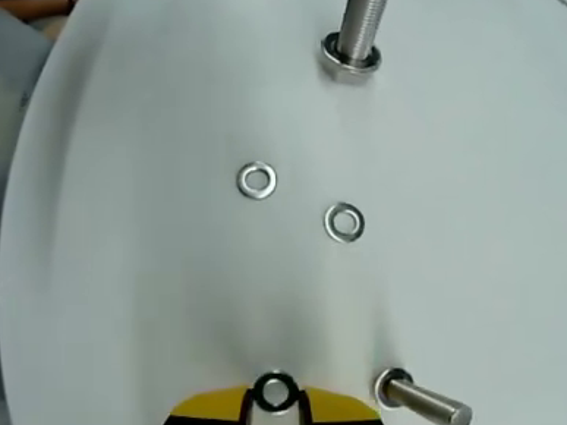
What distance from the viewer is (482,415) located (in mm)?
113

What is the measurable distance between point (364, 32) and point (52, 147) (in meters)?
0.20

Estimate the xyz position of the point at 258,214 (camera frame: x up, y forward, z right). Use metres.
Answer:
(-0.001, 0.144, -0.011)

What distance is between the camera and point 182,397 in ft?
0.37

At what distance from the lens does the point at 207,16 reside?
0.20 meters

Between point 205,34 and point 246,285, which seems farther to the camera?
point 205,34

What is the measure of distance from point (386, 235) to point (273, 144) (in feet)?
0.24

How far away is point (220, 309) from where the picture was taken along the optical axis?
0.422 feet

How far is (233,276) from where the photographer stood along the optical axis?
0.439ft

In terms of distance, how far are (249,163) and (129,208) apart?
0.07m

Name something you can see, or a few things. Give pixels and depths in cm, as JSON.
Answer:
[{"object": "white tabletop", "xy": [151, 277], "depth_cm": 13.2}, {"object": "small washer", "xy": [274, 393], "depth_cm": 11.5}, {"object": "loose washer", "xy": [255, 179], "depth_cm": 15.0}, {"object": "large upright bolt", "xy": [358, 27], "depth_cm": 14.1}, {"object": "small upright bolt", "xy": [421, 403], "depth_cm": 8.4}]

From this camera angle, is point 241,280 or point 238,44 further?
point 238,44

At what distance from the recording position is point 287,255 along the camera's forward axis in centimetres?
13.8

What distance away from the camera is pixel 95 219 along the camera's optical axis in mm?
141

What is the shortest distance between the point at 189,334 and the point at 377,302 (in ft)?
0.28

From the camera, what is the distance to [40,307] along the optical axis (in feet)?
0.40

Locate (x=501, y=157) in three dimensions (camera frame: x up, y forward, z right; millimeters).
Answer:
(41, 166, 144)

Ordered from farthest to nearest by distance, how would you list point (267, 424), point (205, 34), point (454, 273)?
point (205, 34), point (454, 273), point (267, 424)
